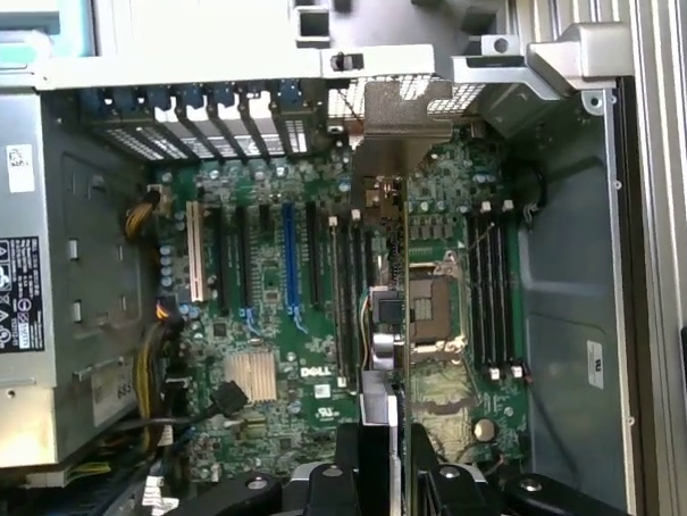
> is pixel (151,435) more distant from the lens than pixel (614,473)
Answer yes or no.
Yes.
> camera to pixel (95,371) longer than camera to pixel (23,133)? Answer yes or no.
Yes.
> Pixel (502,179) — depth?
16.2 inches.
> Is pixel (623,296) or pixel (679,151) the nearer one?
Pixel (623,296).
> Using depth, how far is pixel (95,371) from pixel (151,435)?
2.6 inches.
